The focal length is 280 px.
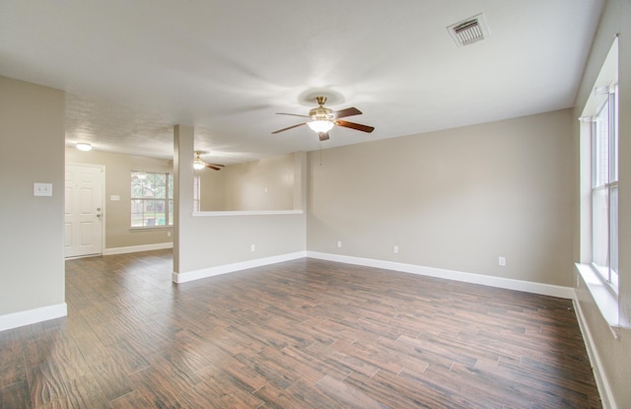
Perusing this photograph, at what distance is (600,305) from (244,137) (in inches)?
199

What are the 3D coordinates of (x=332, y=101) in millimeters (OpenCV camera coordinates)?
(204, -1225, 3330)

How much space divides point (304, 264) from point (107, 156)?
533cm

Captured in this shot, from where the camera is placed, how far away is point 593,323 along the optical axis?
7.00 ft

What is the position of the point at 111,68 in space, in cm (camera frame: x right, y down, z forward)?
(-184, -123, 254)

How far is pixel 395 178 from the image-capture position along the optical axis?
5168 millimetres

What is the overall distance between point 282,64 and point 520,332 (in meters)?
3.30

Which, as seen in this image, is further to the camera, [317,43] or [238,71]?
[238,71]

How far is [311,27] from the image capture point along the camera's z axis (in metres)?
1.96

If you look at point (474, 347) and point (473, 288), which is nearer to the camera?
point (474, 347)

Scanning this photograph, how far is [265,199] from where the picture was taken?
25.8ft

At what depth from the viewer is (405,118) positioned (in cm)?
402

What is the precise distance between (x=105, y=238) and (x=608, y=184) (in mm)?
8455

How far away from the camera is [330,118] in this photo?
3.13 meters

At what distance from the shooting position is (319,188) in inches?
249

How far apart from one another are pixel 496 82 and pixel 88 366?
4351 mm

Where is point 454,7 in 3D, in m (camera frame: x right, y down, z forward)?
(0.87, -1.24, 1.77)

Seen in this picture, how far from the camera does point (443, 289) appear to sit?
13.1 feet

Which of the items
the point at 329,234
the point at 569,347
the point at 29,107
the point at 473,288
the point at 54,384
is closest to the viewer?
the point at 54,384

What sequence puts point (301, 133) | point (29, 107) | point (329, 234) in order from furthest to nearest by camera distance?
point (329, 234)
point (301, 133)
point (29, 107)

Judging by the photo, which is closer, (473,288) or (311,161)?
(473,288)

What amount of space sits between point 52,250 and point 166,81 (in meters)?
2.15

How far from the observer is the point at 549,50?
225 centimetres
